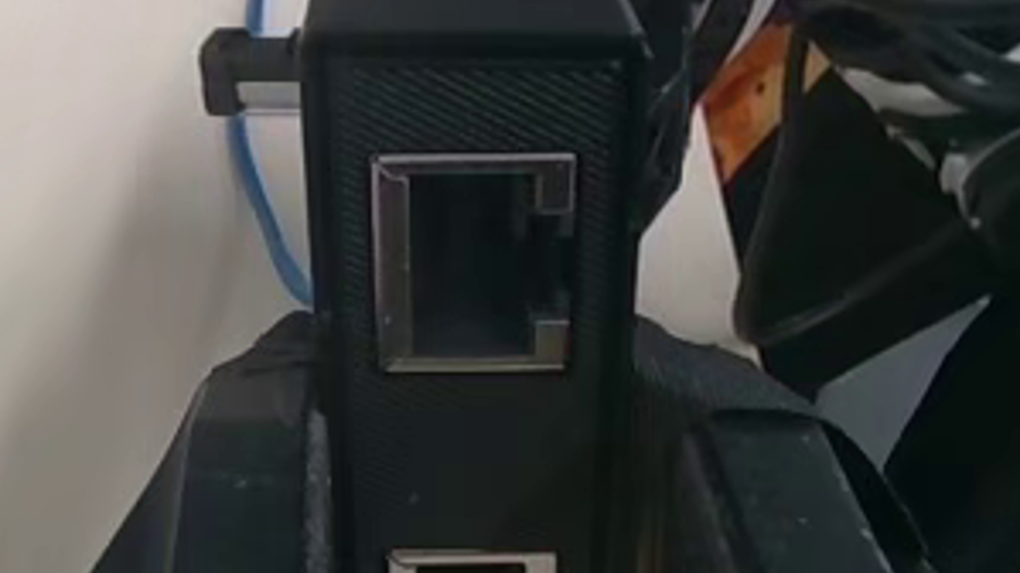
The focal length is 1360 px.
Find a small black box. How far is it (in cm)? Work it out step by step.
Pixel: (472, 39)
Edges: (318, 315), (629, 315)
Size in the image = 629 - 318 = 311 px
Physical size ~ 1.9 cm
Distance from the camera = focal length * physical size / size in the image = 1360 * 1.9 / 311 = 8.3 cm
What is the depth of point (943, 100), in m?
0.33
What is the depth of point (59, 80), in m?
0.38
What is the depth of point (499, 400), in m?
0.09
